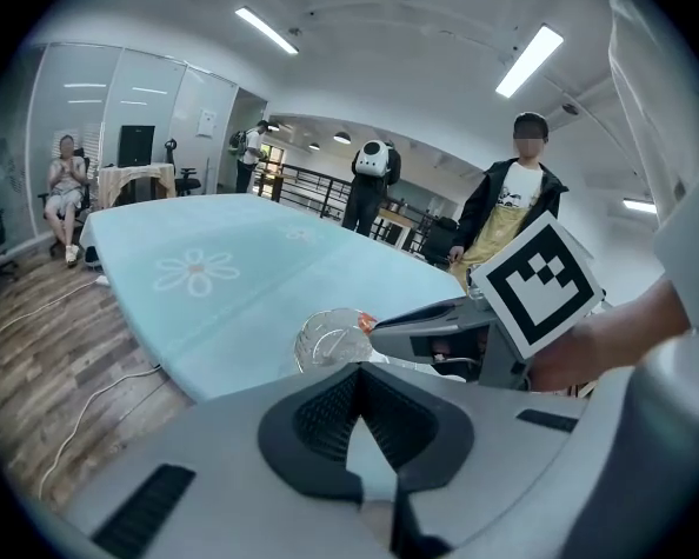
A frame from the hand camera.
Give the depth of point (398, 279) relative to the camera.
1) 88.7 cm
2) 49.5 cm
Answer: 2
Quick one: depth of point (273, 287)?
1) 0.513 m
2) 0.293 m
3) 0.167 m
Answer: 2
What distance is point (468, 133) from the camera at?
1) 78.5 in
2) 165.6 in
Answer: 1
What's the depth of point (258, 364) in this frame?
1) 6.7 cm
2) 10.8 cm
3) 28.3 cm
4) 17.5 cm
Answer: 4
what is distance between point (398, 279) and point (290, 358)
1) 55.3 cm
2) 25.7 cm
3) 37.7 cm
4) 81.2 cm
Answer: 3
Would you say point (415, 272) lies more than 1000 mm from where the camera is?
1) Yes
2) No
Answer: 2
